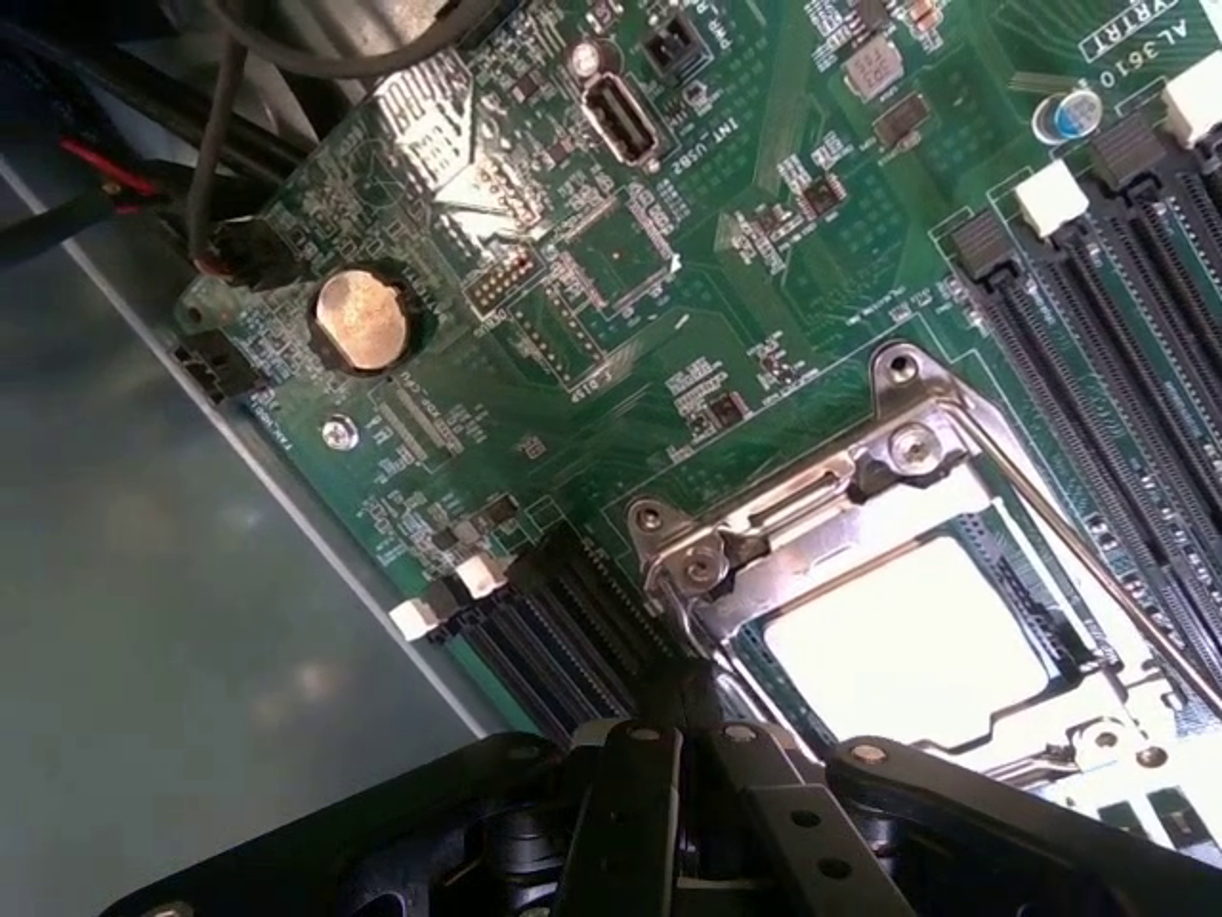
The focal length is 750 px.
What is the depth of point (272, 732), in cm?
13.7
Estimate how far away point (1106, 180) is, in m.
0.101
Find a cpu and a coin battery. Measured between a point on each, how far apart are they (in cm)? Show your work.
Cpu: at (915, 642), depth ≈ 14.1 cm
Coin battery: at (358, 318), depth ≈ 14.7 cm
Difference in the image plane ≈ 12.4 cm
Depth difference = 14.7 - 14.1 = 0.6 cm
Total distance = √(difference in the image plane² + depth difference²) = √(12.4² + 0.6²) = 12.4 cm
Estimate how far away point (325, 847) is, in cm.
8.2
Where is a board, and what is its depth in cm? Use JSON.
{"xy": [573, 249], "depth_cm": 13.8}
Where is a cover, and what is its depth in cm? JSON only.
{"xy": [764, 526], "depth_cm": 14.1}
